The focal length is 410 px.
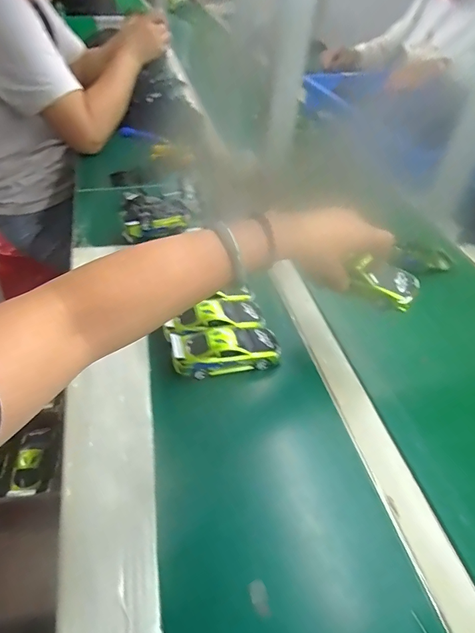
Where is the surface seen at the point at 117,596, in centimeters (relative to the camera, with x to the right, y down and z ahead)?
(-9.7, 22.8, 30.7)

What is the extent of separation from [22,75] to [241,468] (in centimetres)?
84.3

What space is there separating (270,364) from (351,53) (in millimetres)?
1478

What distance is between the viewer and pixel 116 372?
475 millimetres

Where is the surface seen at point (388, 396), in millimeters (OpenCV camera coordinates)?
(188, 102, 509)

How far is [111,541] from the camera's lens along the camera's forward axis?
0.34 metres

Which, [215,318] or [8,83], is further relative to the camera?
[8,83]

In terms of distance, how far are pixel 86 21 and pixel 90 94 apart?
912 millimetres

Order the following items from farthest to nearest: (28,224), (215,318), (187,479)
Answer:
1. (28,224)
2. (187,479)
3. (215,318)

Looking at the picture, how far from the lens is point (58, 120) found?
2.844 feet

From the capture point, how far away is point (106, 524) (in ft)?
1.15

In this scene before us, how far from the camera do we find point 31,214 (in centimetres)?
100.7

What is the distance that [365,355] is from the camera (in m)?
0.52

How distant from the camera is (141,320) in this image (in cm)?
34.1

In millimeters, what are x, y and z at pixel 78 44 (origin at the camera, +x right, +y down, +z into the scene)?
(-418, -704, 1109)

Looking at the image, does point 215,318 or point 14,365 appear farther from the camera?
point 215,318

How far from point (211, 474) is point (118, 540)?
0.30 m

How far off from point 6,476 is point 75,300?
0.44m

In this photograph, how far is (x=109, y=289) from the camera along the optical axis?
31.4 centimetres

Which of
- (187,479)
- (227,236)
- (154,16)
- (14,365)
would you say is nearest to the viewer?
(14,365)

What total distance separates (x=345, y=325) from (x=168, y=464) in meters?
0.35

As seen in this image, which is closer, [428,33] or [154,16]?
[154,16]

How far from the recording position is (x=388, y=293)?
45.4 cm
